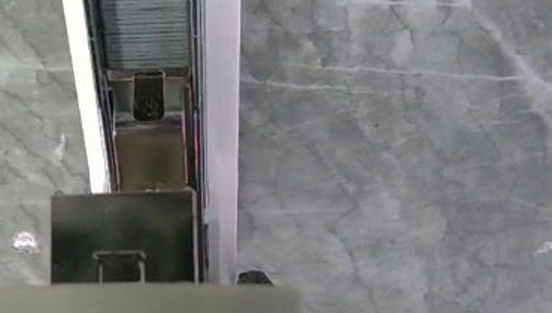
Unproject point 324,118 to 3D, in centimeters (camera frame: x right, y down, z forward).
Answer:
(1.0, -0.8, 14.3)

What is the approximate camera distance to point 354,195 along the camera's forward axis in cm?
15.6

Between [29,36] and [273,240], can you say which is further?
[273,240]

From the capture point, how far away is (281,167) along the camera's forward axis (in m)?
0.149

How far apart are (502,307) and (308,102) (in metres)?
0.088

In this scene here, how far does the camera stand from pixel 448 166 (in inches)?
6.10

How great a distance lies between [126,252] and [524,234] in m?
0.120

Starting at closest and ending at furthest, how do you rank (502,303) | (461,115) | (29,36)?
(29,36)
(461,115)
(502,303)

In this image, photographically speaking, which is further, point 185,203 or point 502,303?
point 502,303

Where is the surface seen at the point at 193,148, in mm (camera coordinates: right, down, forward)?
(-13, -1, 97)

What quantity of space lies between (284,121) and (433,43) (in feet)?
0.111

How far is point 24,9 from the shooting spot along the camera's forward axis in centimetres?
12.1

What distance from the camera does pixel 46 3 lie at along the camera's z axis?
12.1 cm

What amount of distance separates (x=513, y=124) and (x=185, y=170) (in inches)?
3.36

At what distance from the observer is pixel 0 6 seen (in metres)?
0.120

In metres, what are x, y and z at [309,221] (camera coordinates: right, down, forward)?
(0.008, 0.016, 0.159)

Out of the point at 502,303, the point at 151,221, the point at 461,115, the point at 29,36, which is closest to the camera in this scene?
the point at 151,221

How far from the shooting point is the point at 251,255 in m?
0.162

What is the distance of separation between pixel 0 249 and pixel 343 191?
85 mm

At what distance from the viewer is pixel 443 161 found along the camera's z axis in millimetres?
154

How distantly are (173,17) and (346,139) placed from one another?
0.220 ft

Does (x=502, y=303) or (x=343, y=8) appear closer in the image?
(x=343, y=8)

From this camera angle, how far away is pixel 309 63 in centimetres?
13.6
